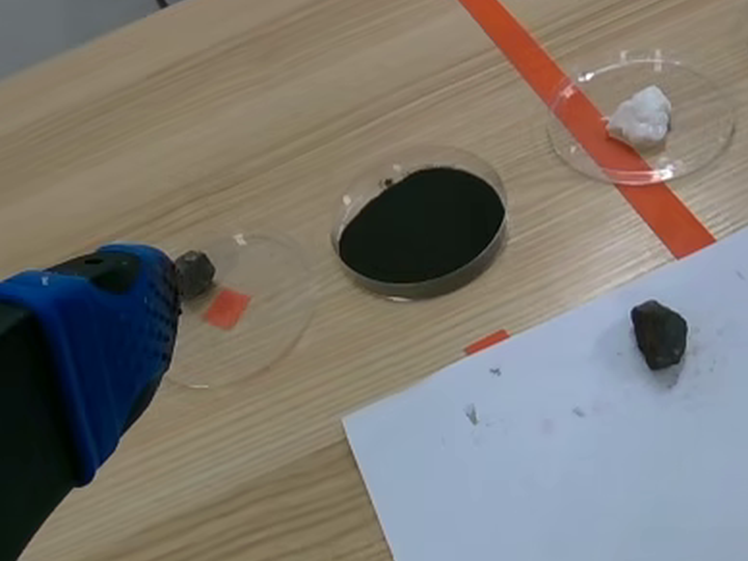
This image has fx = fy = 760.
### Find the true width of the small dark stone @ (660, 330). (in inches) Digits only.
0.8

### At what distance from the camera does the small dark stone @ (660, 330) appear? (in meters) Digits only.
0.296

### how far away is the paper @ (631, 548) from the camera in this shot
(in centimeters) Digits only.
26.7

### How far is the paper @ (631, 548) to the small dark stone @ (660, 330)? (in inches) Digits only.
3.3

